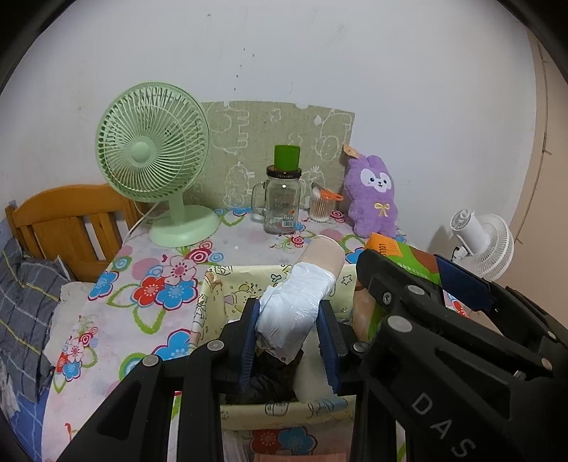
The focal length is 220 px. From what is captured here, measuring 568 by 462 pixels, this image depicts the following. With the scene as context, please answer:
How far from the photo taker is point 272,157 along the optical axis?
512 mm

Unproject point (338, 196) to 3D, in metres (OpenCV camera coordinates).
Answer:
(0.120, -0.119, 0.486)

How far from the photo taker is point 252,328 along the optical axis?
0.306ft

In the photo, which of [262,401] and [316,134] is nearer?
[262,401]

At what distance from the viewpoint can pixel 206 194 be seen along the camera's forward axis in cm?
54.4

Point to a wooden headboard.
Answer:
(67,220)

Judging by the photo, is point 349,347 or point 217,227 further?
point 217,227

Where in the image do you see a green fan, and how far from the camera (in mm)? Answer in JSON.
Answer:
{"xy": [156, 166], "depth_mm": 280}

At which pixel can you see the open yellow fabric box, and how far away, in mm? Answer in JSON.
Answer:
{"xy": [209, 305], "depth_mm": 201}

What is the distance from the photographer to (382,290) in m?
0.084

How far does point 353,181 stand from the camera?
1.605 ft

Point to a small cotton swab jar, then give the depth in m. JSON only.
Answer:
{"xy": [321, 208], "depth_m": 0.517}

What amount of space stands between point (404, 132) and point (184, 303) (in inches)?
26.29

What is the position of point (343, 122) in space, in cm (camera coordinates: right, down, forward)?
(14.4, -31.8, 47.2)

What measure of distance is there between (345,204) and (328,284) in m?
0.494

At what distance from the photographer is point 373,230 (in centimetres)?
47.9

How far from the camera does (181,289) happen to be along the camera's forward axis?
12.53 inches

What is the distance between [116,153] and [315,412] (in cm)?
41.3

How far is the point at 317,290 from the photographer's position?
0.391ft

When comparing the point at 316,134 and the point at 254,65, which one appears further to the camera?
the point at 316,134

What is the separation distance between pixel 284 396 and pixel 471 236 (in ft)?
2.337

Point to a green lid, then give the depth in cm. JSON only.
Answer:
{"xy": [287, 158], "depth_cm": 39.3}
